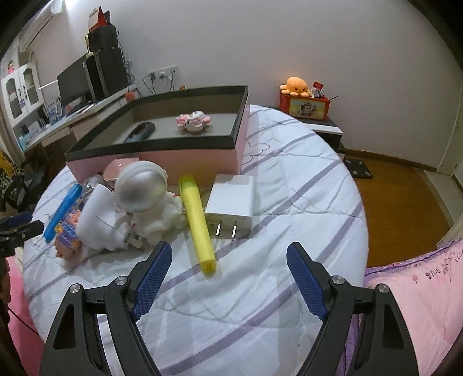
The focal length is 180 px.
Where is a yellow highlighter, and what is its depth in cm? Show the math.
Pixel: (198, 223)
Edge pixels: (189, 228), (206, 223)
Apparent size = √((206 - 189)² + (228 - 223)²) = 18 px
Real size ≈ 1.4 cm
Distance from the camera = focal length · real size / apparent size = 180 · 1.4 / 18 = 14.0 cm
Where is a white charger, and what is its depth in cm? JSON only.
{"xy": [231, 202], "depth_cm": 14.7}
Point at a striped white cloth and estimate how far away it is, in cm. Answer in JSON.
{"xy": [289, 179], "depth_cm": 18.7}
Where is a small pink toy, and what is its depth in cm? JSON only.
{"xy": [192, 121], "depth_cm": 25.9}
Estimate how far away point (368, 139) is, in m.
1.248
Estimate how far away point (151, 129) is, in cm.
29.2
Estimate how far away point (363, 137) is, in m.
1.243
